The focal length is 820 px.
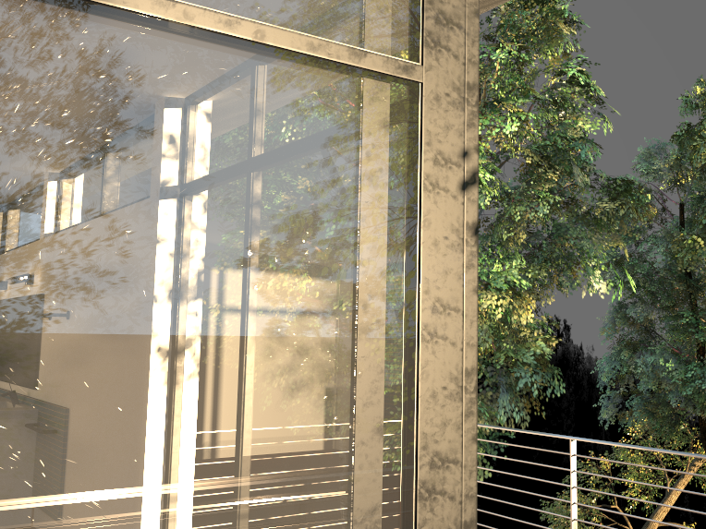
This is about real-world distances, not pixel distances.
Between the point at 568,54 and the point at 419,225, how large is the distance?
948 cm

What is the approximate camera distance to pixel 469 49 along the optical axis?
2.31m

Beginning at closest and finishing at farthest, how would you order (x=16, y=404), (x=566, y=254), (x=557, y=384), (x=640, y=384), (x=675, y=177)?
(x=16, y=404) → (x=557, y=384) → (x=566, y=254) → (x=675, y=177) → (x=640, y=384)

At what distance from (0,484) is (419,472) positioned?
0.98m

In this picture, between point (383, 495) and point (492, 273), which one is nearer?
point (383, 495)

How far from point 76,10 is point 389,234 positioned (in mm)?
898

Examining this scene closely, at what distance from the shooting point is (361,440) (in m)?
2.05

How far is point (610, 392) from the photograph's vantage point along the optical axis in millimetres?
17565

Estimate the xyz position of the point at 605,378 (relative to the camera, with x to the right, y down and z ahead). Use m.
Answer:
(5.19, 2.34, 16.51)

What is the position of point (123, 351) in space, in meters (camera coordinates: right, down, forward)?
(-0.47, 0.18, 1.75)

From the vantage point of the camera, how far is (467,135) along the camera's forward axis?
7.49 feet

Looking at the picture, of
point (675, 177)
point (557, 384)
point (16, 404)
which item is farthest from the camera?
point (675, 177)

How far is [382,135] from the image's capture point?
2.14 meters

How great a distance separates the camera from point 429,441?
215cm

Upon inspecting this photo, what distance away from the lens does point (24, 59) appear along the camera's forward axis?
66.3 inches

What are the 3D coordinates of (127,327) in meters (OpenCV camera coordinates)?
(-0.47, 0.13, 1.76)

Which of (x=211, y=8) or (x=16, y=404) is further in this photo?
(x=211, y=8)

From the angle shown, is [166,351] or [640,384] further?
[640,384]

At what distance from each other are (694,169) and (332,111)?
1414 centimetres

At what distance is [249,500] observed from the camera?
6.17ft

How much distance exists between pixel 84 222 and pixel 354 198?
66cm

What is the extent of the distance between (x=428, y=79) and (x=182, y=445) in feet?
3.74

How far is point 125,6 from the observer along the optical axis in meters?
1.79
